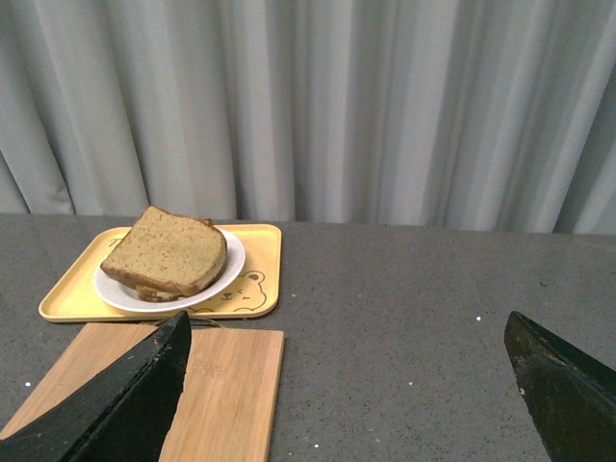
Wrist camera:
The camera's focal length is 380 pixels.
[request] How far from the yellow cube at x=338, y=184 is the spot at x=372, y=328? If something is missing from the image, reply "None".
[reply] None
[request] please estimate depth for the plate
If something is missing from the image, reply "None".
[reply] 536mm.
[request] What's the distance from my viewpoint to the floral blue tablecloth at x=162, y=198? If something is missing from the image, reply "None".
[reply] None
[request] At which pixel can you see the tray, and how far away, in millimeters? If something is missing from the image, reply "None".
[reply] x=262, y=270, 580mm
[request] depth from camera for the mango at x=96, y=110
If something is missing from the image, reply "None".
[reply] None
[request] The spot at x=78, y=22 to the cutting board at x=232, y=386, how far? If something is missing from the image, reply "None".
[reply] 556mm.
